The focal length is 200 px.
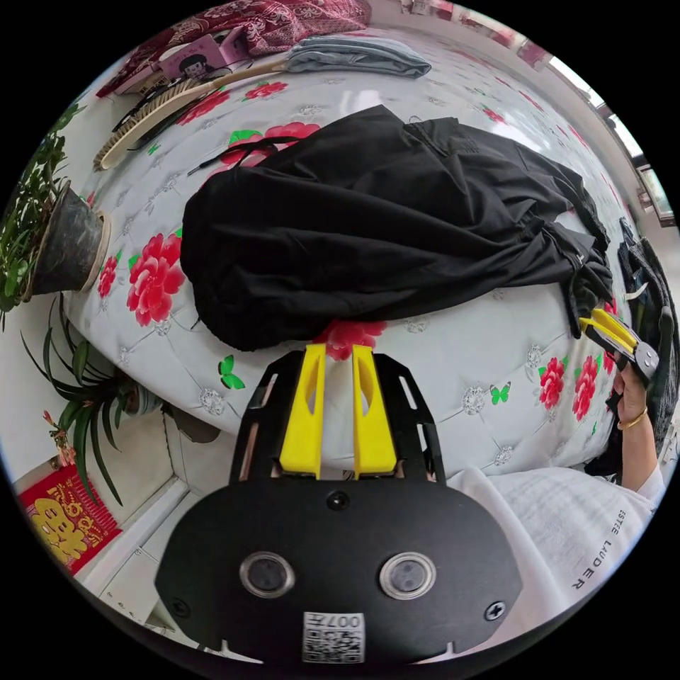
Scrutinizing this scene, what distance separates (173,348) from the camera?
0.180m

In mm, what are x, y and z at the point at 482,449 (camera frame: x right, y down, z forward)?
(173, 128, 186)

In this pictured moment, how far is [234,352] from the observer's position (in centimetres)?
17.9

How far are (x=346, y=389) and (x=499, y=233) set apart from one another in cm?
21.7

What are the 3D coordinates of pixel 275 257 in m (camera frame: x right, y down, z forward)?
(-0.046, -0.060, 0.126)

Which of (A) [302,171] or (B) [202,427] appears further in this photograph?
(B) [202,427]

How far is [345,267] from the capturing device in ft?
0.434

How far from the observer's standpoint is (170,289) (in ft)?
0.586

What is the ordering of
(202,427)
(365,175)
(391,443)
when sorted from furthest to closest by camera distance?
(202,427)
(365,175)
(391,443)

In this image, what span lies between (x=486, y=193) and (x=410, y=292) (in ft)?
0.482

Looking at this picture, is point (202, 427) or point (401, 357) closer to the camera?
point (401, 357)

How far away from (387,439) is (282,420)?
4.1cm

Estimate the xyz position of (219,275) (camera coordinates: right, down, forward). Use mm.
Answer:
(-97, -54, 135)

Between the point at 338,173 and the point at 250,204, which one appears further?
the point at 338,173

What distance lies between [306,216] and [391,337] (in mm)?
125

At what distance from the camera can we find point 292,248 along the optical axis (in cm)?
12.3

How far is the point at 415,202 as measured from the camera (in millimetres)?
127

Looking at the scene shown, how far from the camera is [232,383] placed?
7.12 inches

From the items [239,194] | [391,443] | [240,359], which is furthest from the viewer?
[240,359]

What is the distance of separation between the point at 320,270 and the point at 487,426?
0.800 ft

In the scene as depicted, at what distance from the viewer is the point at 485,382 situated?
7.24 inches

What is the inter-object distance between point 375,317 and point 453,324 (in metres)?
0.085

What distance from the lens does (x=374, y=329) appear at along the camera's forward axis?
0.596ft
